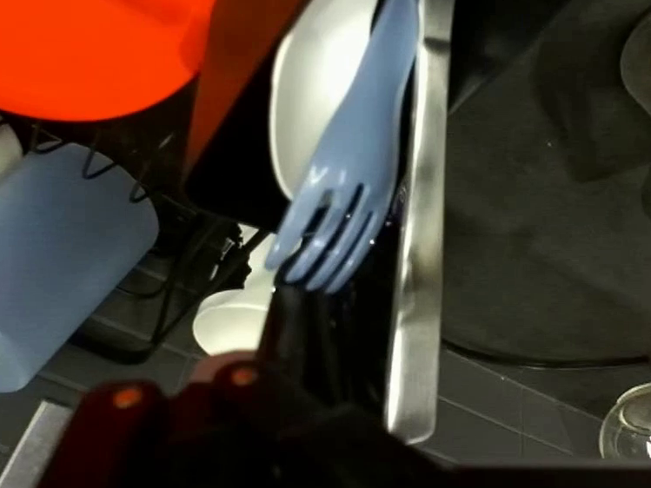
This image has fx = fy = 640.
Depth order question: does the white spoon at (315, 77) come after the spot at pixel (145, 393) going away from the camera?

Yes

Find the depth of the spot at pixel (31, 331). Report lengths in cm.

32.3 cm.

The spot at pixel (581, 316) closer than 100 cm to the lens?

Yes

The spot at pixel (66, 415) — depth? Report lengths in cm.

It's about 39.8 cm away.

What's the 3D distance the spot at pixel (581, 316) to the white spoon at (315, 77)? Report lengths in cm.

The distance is about 39.2 cm.

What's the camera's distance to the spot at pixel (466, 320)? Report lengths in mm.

518 mm, roughly.

